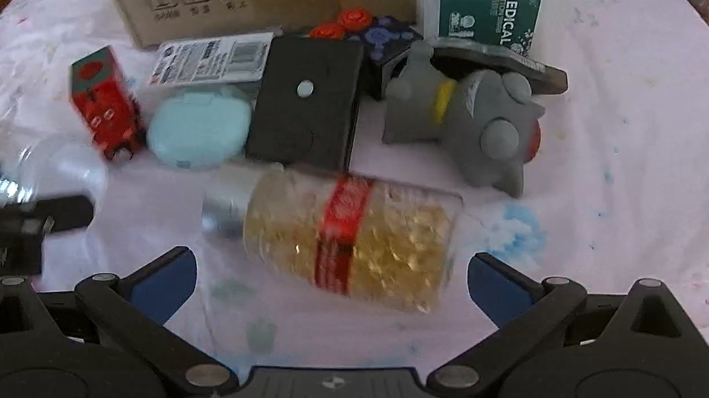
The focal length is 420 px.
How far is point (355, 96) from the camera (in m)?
0.197
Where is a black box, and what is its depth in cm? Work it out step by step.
Position in the image: (305, 116)
Edge pixels: (259, 93), (357, 109)
Apparent size = sqrt((357 - 259)^2 + (109 - 93)^2) = 99 px
Actual size ≈ 5.0 cm
Distance = focal length * actual size / apparent size = 420 * 5.0 / 99 = 21.2 cm
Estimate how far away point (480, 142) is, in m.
0.166
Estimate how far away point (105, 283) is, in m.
0.084
